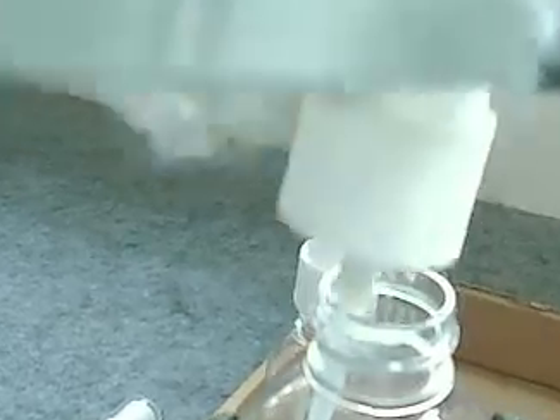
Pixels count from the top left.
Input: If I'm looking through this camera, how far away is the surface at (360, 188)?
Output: 8.7 centimeters from the camera.
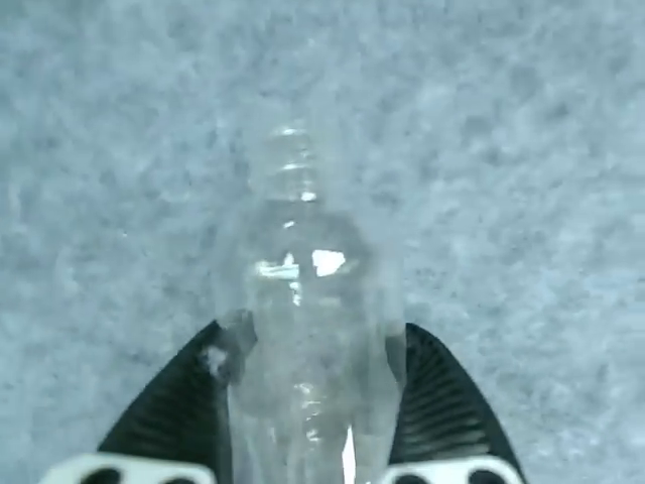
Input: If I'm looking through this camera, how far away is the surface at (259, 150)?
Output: 10.7 centimeters from the camera.
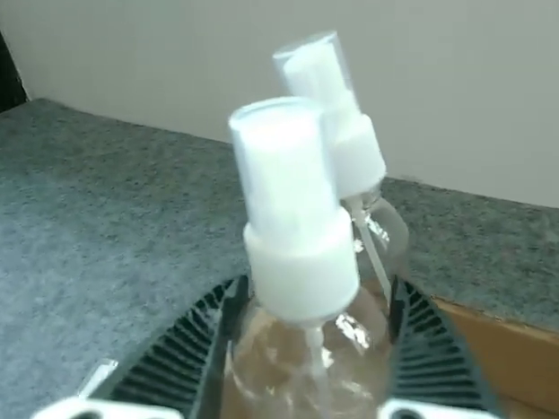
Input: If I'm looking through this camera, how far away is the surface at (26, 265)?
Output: 26.9 centimeters from the camera.
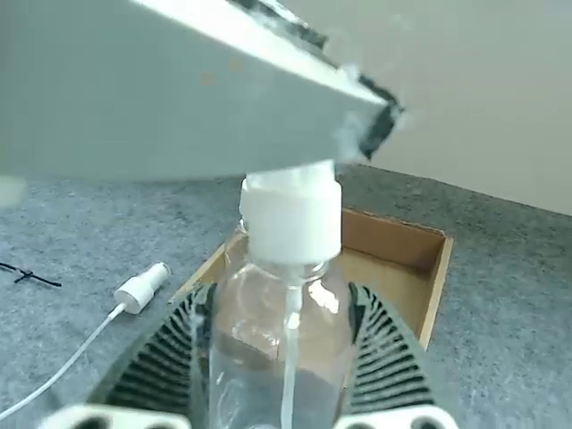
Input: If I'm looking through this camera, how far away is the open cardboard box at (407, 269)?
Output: 33.8 centimeters from the camera.
